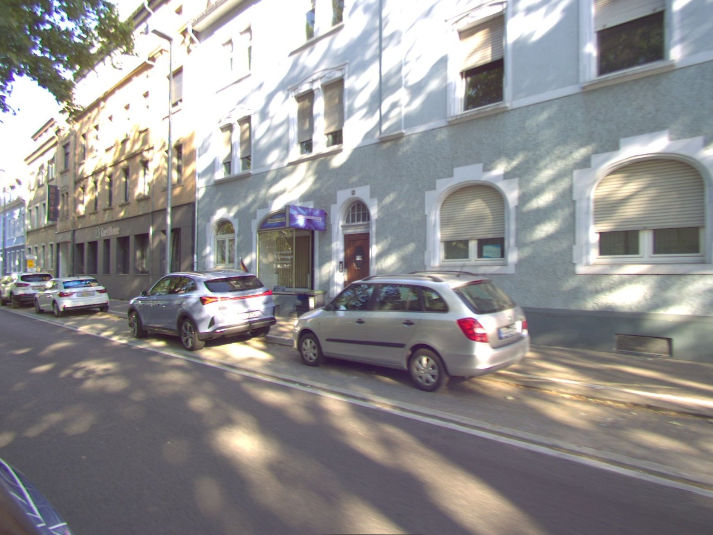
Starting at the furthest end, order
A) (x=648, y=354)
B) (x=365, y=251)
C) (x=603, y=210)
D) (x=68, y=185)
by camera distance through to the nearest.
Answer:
(x=68, y=185)
(x=365, y=251)
(x=603, y=210)
(x=648, y=354)

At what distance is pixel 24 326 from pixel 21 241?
116ft

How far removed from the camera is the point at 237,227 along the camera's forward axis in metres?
16.4

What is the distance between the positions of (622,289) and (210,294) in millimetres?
7841

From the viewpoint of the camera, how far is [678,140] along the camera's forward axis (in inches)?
286

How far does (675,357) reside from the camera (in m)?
7.19

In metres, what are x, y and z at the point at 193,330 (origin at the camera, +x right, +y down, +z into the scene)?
(-3.28, 1.23, 9.13)

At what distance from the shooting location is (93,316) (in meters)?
17.4

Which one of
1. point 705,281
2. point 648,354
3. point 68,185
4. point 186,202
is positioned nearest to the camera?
point 705,281

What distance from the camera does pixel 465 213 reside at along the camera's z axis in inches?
403

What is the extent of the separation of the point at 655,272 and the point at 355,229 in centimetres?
742

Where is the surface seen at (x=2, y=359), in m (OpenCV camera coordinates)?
(-6.39, 1.61, 8.32)

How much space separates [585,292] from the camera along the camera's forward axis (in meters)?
8.22

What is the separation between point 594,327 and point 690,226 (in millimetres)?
2358

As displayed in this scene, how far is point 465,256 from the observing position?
35.1 feet

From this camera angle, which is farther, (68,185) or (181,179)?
(68,185)

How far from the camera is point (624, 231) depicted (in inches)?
328

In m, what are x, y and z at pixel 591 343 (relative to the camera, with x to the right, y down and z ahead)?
(4.36, 1.38, 8.08)

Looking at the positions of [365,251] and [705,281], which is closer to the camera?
[705,281]

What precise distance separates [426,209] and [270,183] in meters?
6.54

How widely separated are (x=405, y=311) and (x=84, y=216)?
29.5 m

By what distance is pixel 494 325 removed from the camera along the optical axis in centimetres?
550
